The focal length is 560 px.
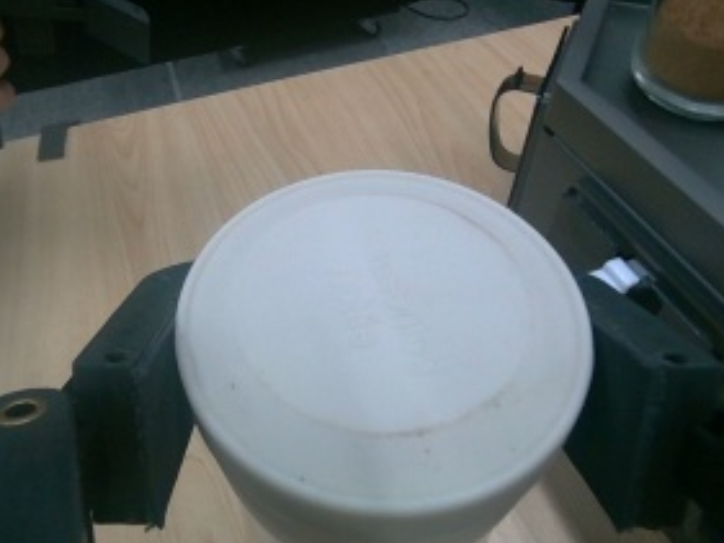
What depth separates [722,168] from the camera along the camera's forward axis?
253 millimetres

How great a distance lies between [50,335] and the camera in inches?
14.28

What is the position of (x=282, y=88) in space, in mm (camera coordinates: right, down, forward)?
(-84, -190, 576)

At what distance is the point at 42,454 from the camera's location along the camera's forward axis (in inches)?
2.28

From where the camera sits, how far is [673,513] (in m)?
0.080

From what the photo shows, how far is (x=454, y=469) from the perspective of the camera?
69 millimetres

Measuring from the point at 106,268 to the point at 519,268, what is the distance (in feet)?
1.252

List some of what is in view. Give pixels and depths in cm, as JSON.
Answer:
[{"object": "white lid", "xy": [385, 340], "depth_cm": 8.0}]

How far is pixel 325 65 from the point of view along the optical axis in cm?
166.0

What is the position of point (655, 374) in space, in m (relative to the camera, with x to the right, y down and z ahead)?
(0.037, 0.013, 0.075)

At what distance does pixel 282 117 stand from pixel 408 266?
0.484 metres

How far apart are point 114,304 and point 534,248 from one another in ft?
1.160

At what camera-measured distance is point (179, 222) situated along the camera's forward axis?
1.442 feet

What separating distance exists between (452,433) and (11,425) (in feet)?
0.173

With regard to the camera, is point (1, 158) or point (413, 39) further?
point (413, 39)

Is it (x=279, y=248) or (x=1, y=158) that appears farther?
(x=1, y=158)

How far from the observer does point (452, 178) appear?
0.480m

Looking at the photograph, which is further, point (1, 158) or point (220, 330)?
point (1, 158)
